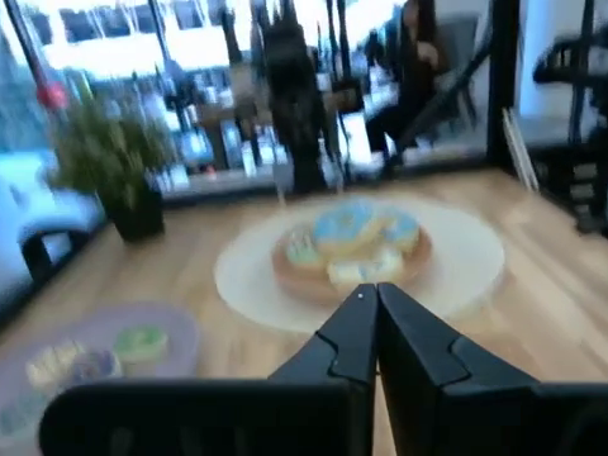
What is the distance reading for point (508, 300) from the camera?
38.9 cm

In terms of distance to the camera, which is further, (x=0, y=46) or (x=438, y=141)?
(x=0, y=46)

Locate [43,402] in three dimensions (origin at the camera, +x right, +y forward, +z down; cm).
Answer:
(-20.1, 33.5, 13.6)

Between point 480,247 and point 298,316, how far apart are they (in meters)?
0.238

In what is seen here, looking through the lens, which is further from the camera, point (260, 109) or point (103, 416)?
point (260, 109)

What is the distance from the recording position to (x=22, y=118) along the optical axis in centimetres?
369.0

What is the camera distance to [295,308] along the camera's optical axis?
42.7 cm

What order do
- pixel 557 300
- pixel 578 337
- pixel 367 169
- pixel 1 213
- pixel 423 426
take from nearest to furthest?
pixel 423 426
pixel 578 337
pixel 557 300
pixel 367 169
pixel 1 213

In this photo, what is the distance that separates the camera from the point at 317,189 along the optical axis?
728mm

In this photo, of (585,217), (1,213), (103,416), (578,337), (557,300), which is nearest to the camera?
(103,416)

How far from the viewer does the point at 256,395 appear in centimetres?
3.5

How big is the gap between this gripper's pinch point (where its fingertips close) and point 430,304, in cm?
31.6

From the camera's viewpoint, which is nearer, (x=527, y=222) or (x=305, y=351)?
(x=305, y=351)

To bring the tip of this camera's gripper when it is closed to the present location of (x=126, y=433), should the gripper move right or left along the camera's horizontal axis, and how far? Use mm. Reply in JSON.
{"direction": "left", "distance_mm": 36}

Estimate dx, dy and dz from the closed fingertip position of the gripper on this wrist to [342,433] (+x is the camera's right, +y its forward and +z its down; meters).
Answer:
(-0.017, -0.072, -0.002)

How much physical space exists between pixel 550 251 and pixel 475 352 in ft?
1.550

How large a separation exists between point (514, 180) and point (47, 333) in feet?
2.240

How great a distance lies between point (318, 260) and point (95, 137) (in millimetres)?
343

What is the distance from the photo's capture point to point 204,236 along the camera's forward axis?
62.8cm

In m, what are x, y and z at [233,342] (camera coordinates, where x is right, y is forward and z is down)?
(-0.066, 0.397, 0.109)

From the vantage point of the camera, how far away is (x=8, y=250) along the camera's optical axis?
2577mm

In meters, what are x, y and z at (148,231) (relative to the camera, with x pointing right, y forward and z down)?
(-0.231, 0.638, 0.005)

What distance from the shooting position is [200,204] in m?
0.757

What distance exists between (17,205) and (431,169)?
139.12 inches

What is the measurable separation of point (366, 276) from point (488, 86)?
0.505 meters

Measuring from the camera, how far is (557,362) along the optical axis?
1.023 feet

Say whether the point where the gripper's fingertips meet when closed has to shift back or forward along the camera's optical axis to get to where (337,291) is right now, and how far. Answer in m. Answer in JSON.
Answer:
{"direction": "forward", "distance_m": 0.297}
